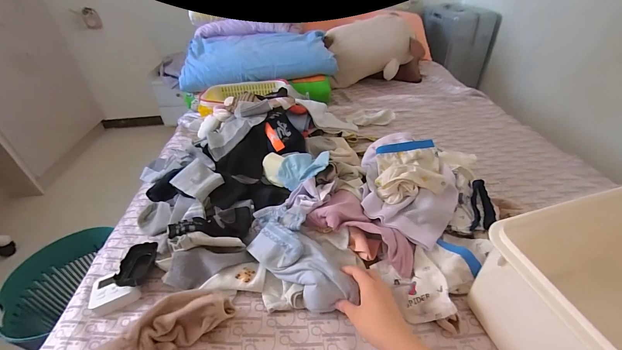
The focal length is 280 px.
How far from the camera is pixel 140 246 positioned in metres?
0.57

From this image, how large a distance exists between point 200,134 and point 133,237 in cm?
30.9

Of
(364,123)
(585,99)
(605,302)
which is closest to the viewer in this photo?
(605,302)

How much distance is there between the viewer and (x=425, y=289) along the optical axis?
44.9cm

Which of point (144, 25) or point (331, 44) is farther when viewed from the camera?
point (144, 25)

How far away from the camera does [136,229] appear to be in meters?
0.64

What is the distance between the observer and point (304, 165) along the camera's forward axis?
0.63 m

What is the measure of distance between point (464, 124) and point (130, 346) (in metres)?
0.99

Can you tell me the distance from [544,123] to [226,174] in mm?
1440

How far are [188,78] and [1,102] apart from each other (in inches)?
44.48

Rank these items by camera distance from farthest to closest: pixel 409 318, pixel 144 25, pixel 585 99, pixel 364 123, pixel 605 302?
pixel 144 25
pixel 585 99
pixel 364 123
pixel 605 302
pixel 409 318

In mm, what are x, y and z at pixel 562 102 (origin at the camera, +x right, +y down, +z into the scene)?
(1057, -306, 1186)

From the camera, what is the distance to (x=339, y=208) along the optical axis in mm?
516

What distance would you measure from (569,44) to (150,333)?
1.62 m

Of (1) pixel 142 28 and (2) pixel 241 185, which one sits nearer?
(2) pixel 241 185

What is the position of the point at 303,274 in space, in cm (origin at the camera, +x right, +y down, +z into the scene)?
(-1.3, 16.5, 46.8)

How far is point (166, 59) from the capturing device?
5.941 ft

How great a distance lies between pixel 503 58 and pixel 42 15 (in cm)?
252.9

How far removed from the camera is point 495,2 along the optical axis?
1503 mm

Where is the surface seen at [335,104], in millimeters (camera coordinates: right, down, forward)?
(96, -275, 1106)

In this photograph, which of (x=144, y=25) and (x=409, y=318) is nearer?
(x=409, y=318)

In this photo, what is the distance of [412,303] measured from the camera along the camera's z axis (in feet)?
1.45

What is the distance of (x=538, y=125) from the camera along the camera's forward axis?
1334 millimetres
